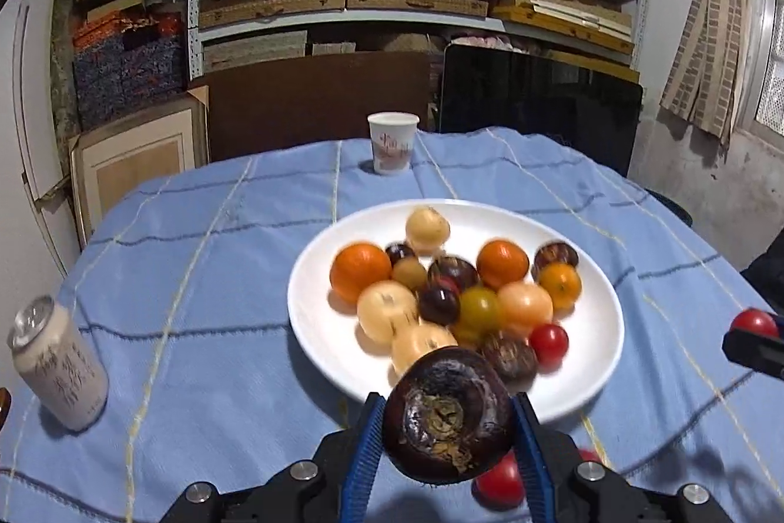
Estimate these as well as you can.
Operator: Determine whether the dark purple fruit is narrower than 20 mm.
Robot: no
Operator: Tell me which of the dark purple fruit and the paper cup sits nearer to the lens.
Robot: dark purple fruit
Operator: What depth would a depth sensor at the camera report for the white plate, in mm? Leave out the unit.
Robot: 222
